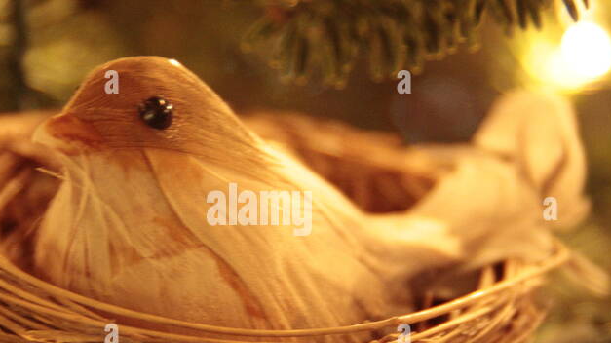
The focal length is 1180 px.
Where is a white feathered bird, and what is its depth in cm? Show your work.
Position in the image: (285, 262)
Edges: (49, 206), (581, 213)
Span in pixels = √((581 - 49)² + (213 - 206)²) = 532 px
Physical span ≈ 8.8 cm
Distance = focal length · physical span / span in pixels = 1180 · 8.8 / 532 = 19.5 cm
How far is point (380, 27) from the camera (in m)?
0.19
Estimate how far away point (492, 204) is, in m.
0.23
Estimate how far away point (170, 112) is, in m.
0.19
